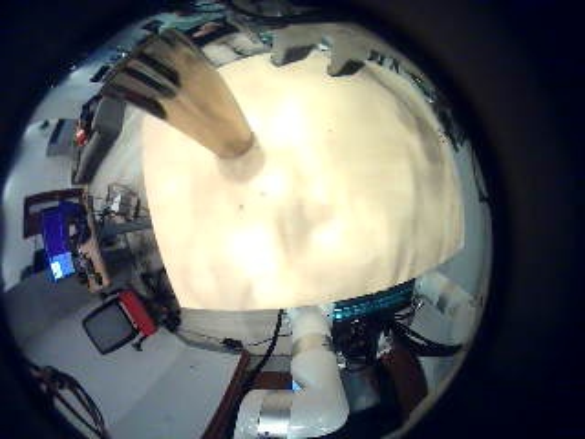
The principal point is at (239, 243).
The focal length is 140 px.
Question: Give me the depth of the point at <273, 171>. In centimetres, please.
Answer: roughly 26.7 cm

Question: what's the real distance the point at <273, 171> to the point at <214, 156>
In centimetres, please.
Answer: roughly 14.8 cm

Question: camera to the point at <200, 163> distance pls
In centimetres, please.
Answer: roughly 31.0 cm

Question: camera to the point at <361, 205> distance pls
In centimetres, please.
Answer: roughly 22.5 cm

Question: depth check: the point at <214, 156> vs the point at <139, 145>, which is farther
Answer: the point at <139, 145>

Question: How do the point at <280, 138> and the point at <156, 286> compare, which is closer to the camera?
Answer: the point at <280, 138>

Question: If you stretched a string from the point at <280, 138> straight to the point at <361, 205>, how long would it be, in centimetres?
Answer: roughly 22.6 cm

